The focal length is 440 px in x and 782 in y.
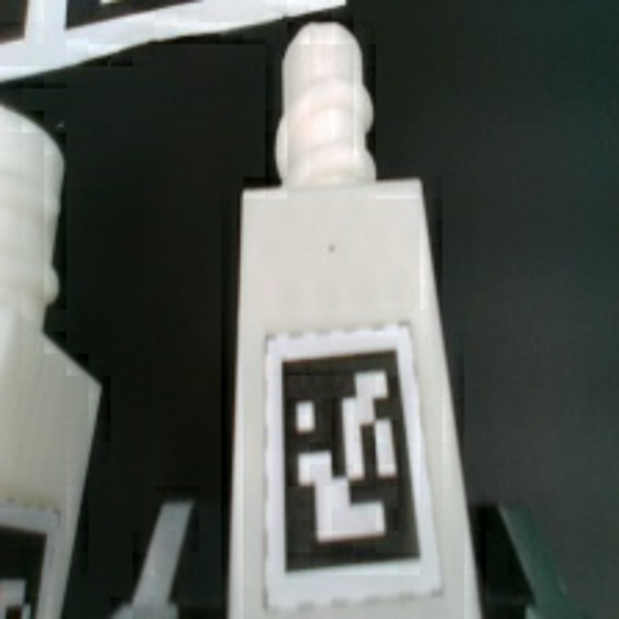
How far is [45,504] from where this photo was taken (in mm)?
83

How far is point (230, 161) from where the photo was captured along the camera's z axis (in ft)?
0.446

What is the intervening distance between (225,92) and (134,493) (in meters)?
0.078

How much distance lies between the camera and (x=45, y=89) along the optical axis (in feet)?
0.473

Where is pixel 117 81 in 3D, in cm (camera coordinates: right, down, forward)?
(-6.5, -4.2, 14.6)

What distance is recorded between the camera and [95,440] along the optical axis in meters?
0.107

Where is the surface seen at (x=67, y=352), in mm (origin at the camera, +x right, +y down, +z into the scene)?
(-64, 7, 114)

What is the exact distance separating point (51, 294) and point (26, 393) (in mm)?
26

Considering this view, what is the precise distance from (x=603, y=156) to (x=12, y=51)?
198mm

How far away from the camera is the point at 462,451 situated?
0.107 m

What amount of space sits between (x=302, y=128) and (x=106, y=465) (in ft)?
0.214

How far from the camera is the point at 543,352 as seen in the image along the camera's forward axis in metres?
0.117

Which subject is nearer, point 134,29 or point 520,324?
point 520,324

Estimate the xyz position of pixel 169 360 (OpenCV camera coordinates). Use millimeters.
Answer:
(-37, 8, 114)

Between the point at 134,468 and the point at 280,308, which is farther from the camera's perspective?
the point at 134,468

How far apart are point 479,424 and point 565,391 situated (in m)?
0.024

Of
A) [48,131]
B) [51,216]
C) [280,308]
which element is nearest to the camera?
[280,308]

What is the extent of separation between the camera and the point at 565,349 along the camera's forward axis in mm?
117

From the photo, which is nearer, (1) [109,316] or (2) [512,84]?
(1) [109,316]

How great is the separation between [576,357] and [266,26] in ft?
0.377

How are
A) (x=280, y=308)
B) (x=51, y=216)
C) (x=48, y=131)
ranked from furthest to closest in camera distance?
(x=48, y=131), (x=51, y=216), (x=280, y=308)

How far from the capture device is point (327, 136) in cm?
8.5

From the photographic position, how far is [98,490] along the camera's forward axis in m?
0.103
